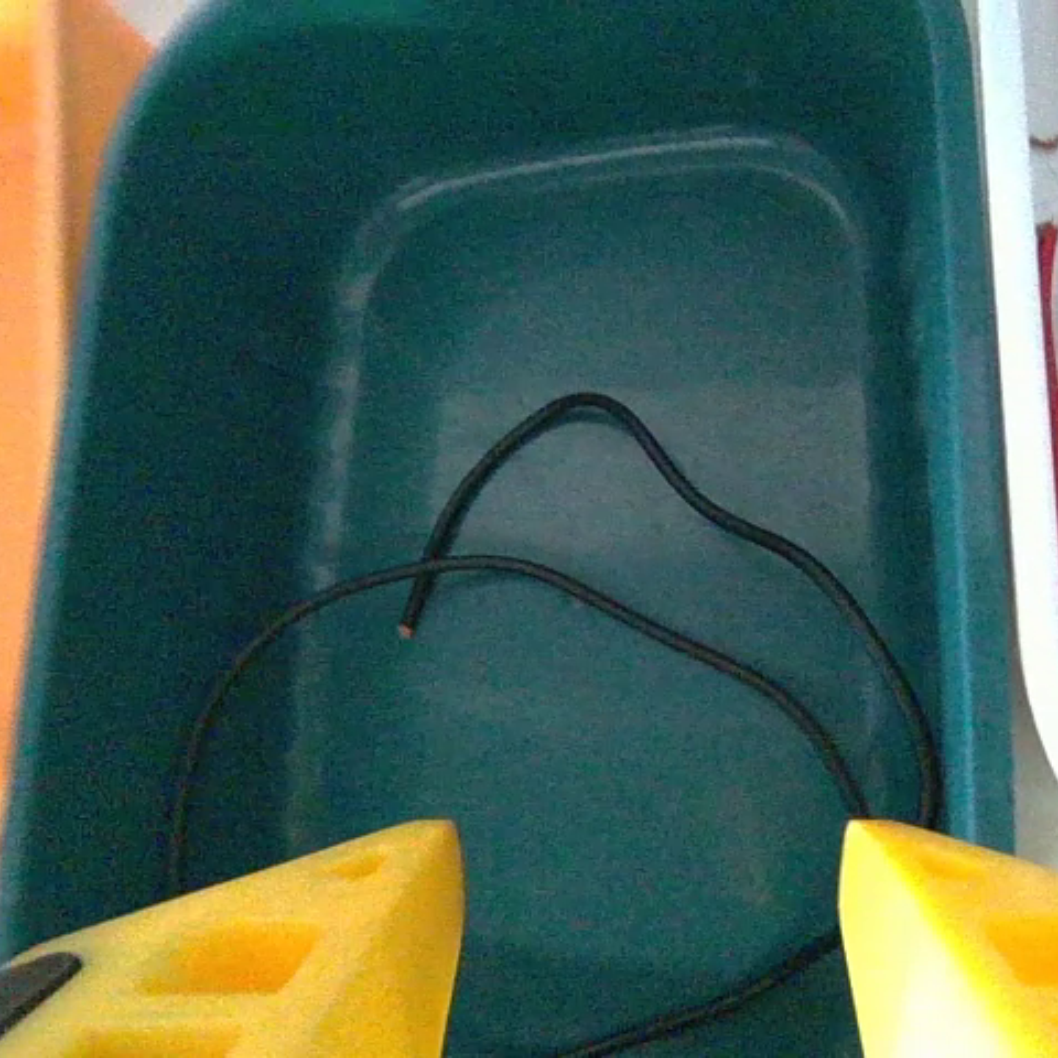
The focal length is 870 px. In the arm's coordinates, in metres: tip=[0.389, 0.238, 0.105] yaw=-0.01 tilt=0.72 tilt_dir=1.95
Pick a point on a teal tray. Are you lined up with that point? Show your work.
Teal tray: at (230, 265)
Spot straight below the gripper: (785, 796)
Gap right in the image ≈ -0.112 m
Gap up in the image ≈ 0.114 m
Image right, in the arm's axes = (cos(yaw), sin(yaw)) = (cos(-0.01), sin(-0.01)) = (1.000, -0.010)
Image up, in the arm's axes = (-sin(yaw), cos(yaw)) = (0.010, 1.000)
Move = gap right · image right + gap up · image up = -0.112 · (1.000, -0.010) + 0.114 · (0.010, 1.000) = (-0.111, 0.115) m
Goal = tip + move = (0.389, 0.238) + (-0.111, 0.115) = (0.278, 0.353) m
Length of the move = √((-0.111)² + 0.115²) = 0.160 m
Lined up (within 0.02 m)? 0.160 ≥ 0.02, so no
